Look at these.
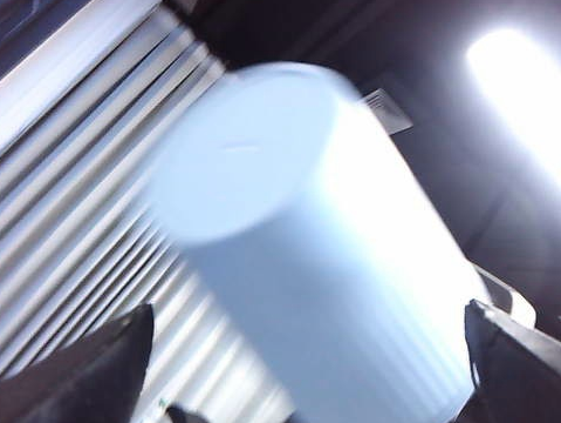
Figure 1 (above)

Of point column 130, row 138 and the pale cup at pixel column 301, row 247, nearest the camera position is the pale cup at pixel column 301, row 247.
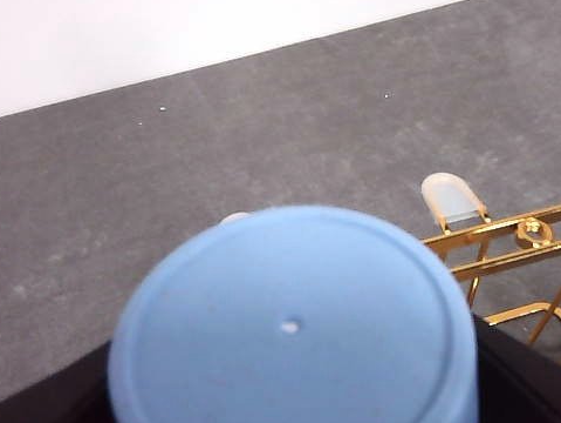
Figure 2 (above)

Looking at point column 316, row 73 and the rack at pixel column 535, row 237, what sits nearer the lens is the rack at pixel column 535, row 237.
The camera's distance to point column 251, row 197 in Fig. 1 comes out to 15 cm.
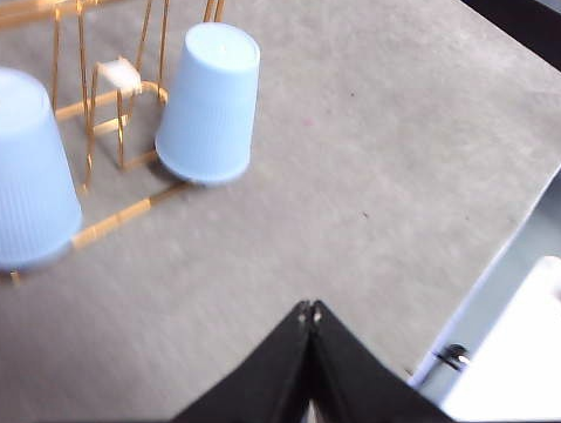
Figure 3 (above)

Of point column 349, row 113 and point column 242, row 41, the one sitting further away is point column 349, row 113.
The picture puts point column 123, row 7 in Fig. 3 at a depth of 61 cm.
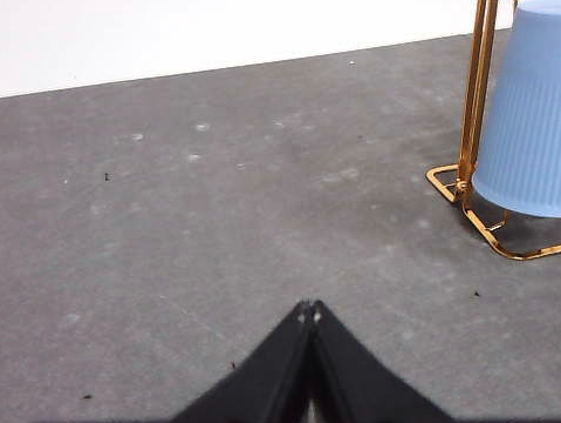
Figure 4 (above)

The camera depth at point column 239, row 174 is 44 cm.
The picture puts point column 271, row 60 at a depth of 73 cm.
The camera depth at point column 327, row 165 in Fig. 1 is 15 cm.
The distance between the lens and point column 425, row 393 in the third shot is 44 cm.
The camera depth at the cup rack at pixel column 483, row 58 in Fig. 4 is 32 cm.
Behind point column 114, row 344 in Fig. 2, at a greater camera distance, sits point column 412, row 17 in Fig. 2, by 54 cm.
